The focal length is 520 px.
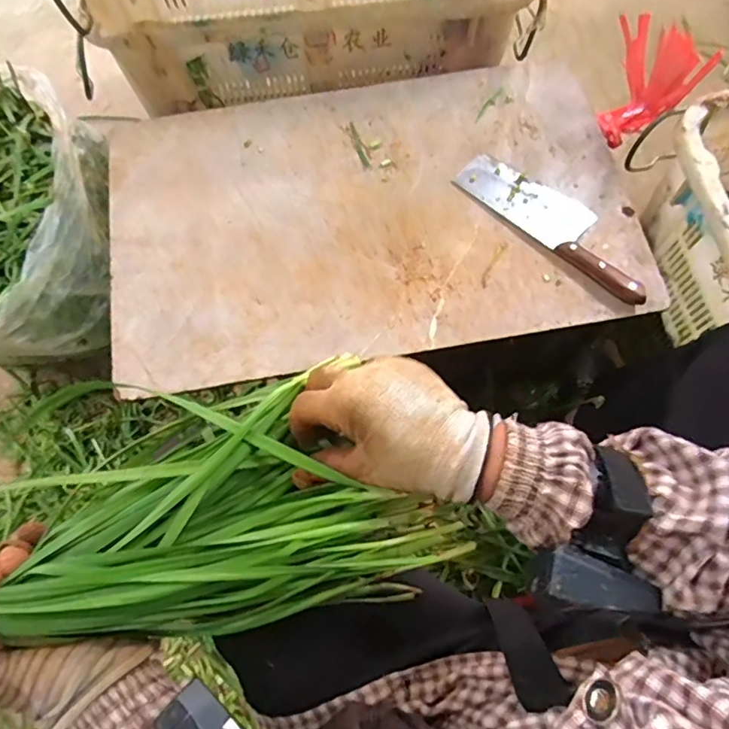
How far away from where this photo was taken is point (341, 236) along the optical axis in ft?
2.21

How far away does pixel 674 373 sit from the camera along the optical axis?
551 millimetres

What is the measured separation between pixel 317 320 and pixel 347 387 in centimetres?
32.9

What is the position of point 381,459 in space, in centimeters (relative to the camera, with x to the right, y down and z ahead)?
(1.0, 5.7, 31.2)

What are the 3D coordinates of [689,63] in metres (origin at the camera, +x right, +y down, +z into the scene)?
(0.388, -0.358, 0.629)

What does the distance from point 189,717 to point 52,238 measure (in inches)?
26.37

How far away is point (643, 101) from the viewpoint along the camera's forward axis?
71.7 centimetres

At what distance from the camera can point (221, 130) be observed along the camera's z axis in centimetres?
73.6

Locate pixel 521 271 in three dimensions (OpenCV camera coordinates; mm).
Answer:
(196, -116, 654)

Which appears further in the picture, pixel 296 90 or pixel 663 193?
pixel 296 90

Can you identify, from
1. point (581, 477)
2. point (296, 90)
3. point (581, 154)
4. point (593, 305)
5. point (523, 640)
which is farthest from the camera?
point (296, 90)

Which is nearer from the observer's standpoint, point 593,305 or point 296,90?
point 593,305

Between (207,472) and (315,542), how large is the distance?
8.0cm

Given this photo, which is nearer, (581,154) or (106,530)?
(106,530)

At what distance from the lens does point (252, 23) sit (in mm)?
732

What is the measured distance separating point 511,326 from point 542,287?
0.214 ft

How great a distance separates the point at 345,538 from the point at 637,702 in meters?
0.17

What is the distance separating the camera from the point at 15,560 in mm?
319

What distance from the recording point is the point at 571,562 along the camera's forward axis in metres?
0.28

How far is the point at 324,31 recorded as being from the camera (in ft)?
2.52

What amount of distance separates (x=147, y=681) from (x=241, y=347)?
0.37 metres

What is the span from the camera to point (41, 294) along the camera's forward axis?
75.3cm

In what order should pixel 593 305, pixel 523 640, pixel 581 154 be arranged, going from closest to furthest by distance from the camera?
1. pixel 523 640
2. pixel 593 305
3. pixel 581 154
